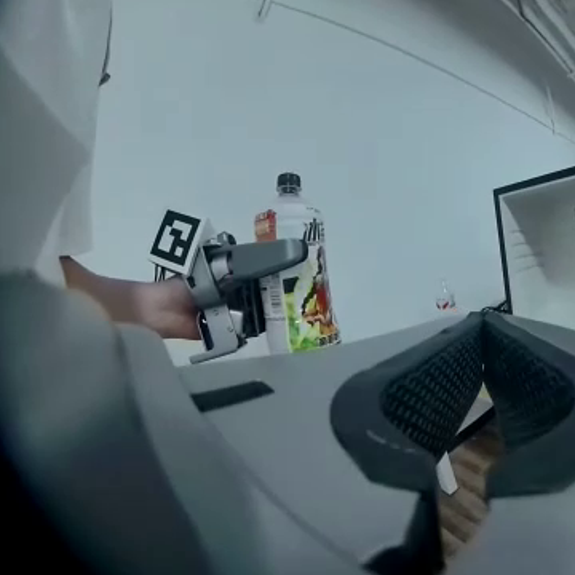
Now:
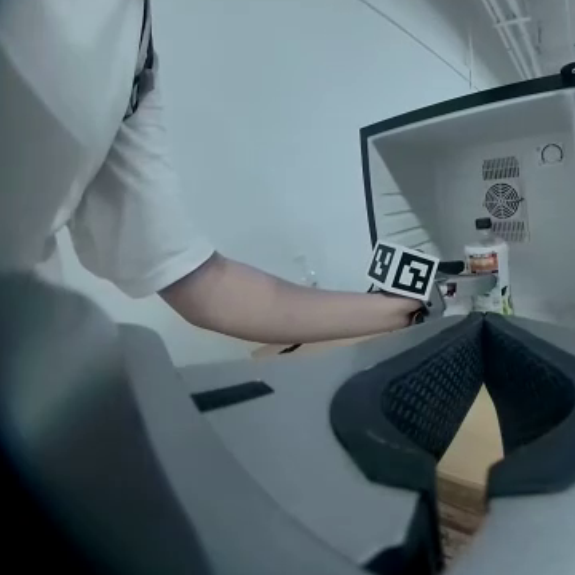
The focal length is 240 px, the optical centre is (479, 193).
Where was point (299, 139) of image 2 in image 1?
[429, 193]
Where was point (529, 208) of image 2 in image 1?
out of view
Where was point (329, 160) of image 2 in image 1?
[451, 208]
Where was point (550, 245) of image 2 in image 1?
out of view
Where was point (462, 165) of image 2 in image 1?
[560, 209]
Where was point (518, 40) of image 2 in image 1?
out of view
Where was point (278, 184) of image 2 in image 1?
[416, 226]
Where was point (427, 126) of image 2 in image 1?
[540, 188]
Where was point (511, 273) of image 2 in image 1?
out of view
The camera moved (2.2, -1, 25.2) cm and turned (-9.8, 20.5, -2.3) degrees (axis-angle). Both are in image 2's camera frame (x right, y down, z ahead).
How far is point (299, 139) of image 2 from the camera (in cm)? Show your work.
Same point in image 1: (429, 193)
Lens distortion: too large to triangulate
Depth by eye ≈ 76.9 cm
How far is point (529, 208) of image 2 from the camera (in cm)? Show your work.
Same point in image 1: out of view, so can't triangulate
Depth by eye ≈ 53.0 cm
